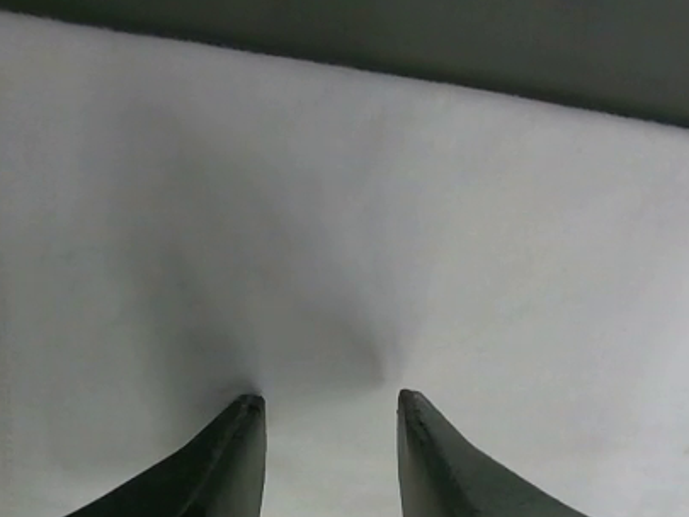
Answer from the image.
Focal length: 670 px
The left-right offset of the cloth at pixel [97, 232] with respect to the end effector is 4.1 centimeters left.
In the gripper's forward direction, the gap from the tips to the cloth at pixel [97, 232] measures 0.7 centimeters.
